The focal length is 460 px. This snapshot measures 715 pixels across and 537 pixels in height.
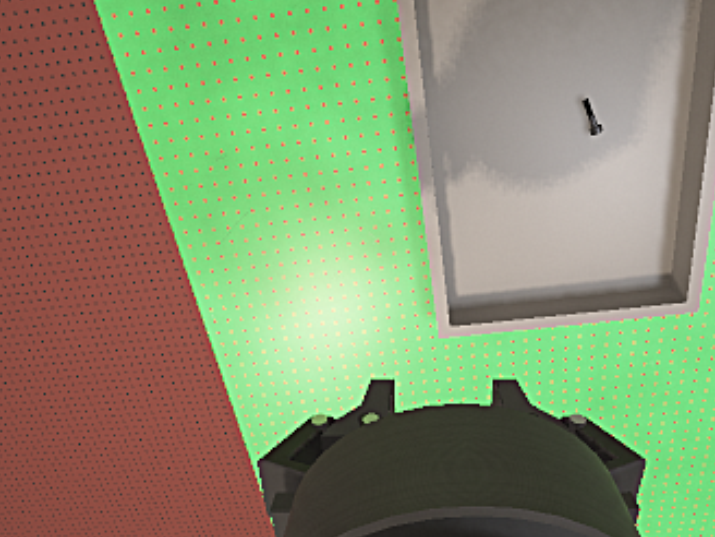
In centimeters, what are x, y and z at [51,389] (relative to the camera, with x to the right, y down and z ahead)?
(-96.6, 39.3, 161.7)

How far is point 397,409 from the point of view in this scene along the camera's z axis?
11.89 inches

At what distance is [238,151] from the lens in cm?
25.0

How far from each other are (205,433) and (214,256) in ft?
4.962

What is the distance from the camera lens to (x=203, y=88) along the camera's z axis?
0.788ft

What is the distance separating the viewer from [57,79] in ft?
4.004

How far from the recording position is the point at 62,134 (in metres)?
1.273

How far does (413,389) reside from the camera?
0.294 metres

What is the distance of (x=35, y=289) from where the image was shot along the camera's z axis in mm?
1469

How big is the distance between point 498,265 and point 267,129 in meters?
0.141

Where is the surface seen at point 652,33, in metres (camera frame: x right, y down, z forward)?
(0.135, -0.106, 0.198)

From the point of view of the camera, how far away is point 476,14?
0.678 ft
